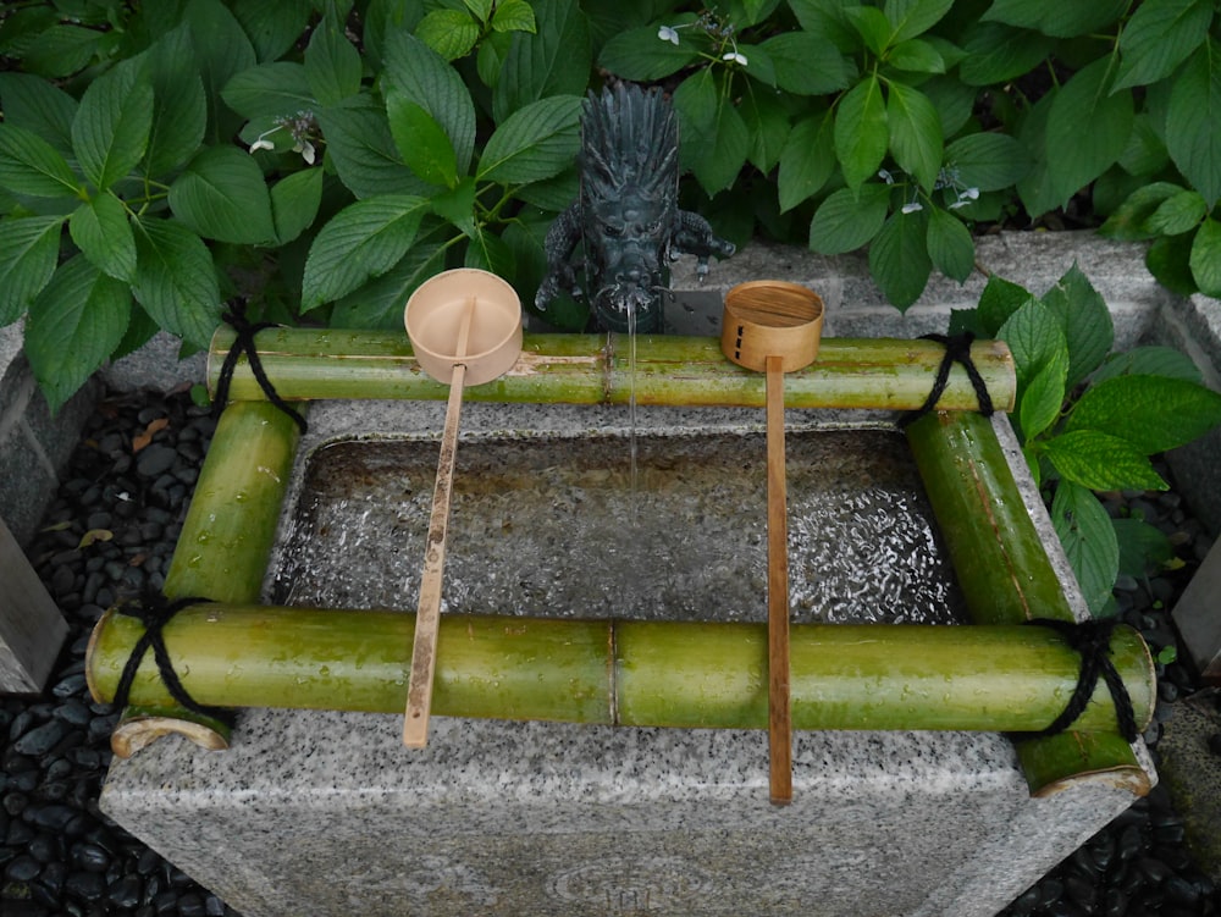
In the real scene, the long wooden handle seen at (778,587) and the ladle handle seen at (436,557) are separated by 9 inches, point to point.
The length of the black twine knot seen at (254,362) is about 5 inches.
The distance separating the wooden ladle seen at (775,351) and the green bamboo pole seen at (622,670) is roughly 11 inches.
Width-wise, the black twine knot seen at (254,362) comes in at 3 inches.
The green bamboo pole seen at (622,670) lies at roughly 34 inches from the camera.
In this image, the depth of the black twine knot seen at (254,362) is roughly 41 inches.
The ladle handle seen at (436,557) is at a depth of 32 inches.
